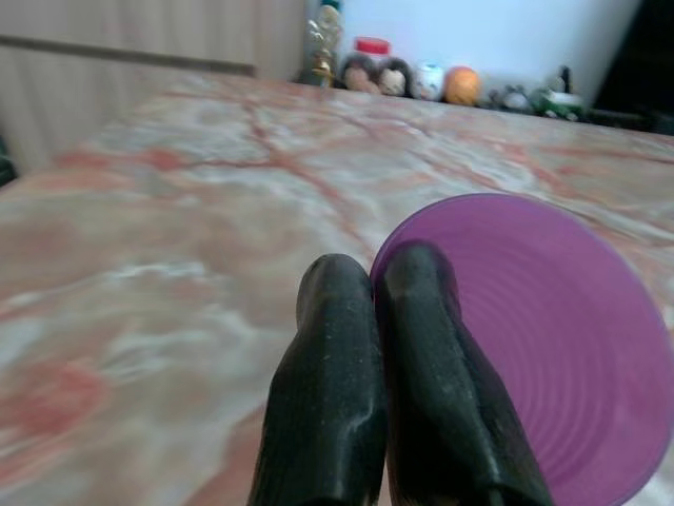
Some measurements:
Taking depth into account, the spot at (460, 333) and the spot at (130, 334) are 239 mm apart.
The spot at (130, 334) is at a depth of 256 mm.
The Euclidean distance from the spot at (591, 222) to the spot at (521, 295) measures 359 mm.
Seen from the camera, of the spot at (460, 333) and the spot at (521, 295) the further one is the spot at (521, 295).
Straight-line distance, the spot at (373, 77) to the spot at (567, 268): 1252 mm.
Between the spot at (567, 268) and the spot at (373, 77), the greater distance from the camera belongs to the spot at (373, 77).
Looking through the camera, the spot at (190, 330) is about 263 mm away.
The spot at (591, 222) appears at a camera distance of 427 mm.
